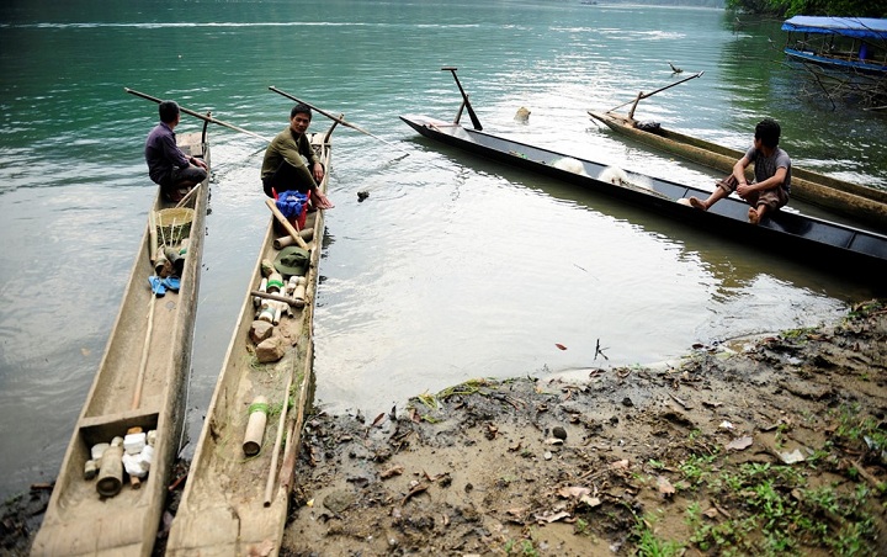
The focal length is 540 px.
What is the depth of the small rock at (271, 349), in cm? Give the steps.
Edges: (254, 349), (284, 349)
Physical size ≈ 27.3 cm
Size in pixels = 284 - 254 = 30 px
Depth = focal length × physical size / size in pixels = 540 × 27.3 / 30 = 491.4 cm
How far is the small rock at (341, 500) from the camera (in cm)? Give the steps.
Edges: (322, 501), (355, 501)
Physical size ≈ 23.8 cm
Size in pixels = 355 - 322 = 33 px
Depth = focal length × physical size / size in pixels = 540 × 23.8 / 33 = 389.5 cm
